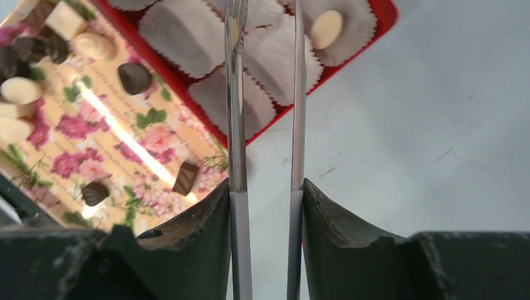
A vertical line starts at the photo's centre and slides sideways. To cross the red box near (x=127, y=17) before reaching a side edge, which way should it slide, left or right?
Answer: Left
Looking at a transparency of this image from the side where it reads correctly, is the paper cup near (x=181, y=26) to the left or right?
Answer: Left
